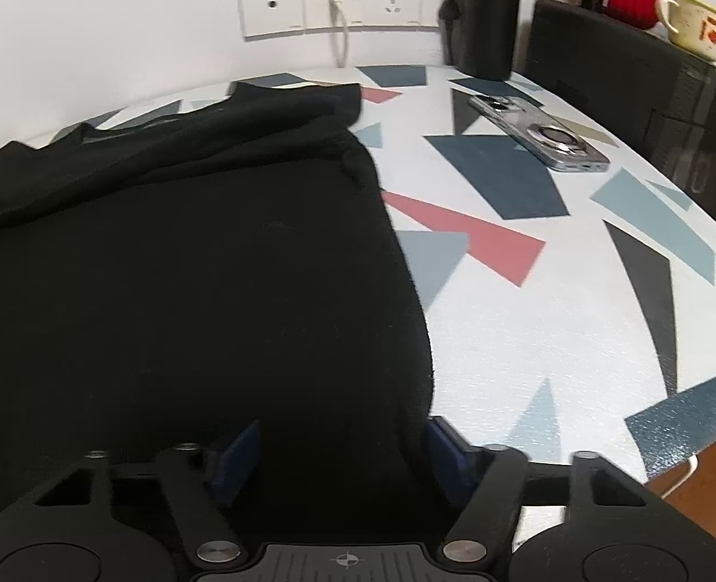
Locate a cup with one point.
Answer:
(695, 23)

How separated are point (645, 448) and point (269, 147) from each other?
1.043ft

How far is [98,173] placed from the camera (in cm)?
29.3

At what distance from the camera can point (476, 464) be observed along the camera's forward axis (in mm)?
93

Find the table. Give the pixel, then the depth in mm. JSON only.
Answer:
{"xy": [586, 331], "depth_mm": 206}

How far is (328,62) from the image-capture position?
0.565 metres

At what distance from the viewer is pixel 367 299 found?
18.9 centimetres

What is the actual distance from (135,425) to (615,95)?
596 mm

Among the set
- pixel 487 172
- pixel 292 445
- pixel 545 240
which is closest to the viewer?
pixel 292 445

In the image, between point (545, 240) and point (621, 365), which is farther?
point (545, 240)

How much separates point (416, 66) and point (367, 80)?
0.124 metres

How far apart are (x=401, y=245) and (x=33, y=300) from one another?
0.224 metres

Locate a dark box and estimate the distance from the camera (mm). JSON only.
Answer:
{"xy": [642, 79], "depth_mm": 381}

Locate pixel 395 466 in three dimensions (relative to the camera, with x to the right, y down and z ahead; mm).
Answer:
(13, 58, 132)

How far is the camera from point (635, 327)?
0.684ft

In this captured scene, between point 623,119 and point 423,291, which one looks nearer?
point 423,291

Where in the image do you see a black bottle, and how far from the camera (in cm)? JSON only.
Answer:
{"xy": [487, 6], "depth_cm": 46.9}

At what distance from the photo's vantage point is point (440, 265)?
0.243 m

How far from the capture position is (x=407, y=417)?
0.146 metres

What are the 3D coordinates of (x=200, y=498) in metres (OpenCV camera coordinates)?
(-0.030, 0.039, 0.069)

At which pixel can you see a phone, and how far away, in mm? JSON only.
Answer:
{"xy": [540, 132], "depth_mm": 373}

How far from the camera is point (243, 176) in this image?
11.96 inches
